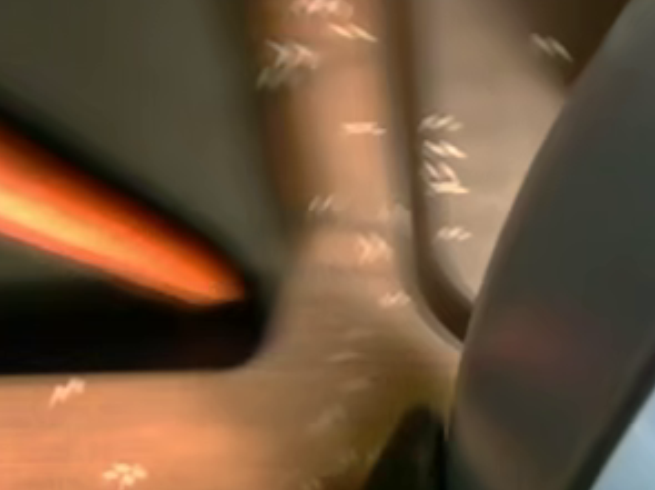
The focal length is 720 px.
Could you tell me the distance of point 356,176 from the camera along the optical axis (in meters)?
0.250

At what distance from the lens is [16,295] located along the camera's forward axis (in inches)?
12.06

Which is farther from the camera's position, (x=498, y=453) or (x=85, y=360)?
(x=85, y=360)

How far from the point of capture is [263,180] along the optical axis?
26.0 cm

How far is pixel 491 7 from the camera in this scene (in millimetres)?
215

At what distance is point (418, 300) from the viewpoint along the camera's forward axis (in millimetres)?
264

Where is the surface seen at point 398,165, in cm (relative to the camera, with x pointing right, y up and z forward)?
(2.5, 2.7, 24.4)

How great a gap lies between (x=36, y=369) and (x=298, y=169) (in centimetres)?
14.4

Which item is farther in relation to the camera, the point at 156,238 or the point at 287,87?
the point at 156,238

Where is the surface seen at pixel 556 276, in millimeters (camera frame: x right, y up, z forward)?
(23, -3, 72)

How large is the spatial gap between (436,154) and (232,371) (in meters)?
0.123

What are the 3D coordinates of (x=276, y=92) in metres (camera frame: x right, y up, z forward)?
(-0.016, 0.052, 0.246)

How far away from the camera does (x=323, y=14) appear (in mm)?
231

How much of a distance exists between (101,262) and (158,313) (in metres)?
0.029

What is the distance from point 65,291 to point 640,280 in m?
0.272

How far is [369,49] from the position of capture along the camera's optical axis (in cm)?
23.1

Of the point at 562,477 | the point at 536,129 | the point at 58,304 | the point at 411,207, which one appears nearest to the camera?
the point at 562,477

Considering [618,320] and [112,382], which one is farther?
[112,382]

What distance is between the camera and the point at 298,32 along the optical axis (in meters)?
0.236

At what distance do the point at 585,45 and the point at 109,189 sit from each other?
6.79 inches

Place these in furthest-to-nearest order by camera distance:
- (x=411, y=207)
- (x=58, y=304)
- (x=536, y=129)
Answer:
1. (x=58, y=304)
2. (x=411, y=207)
3. (x=536, y=129)

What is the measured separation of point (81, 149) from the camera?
0.895 ft

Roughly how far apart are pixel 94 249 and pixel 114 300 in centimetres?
2.8
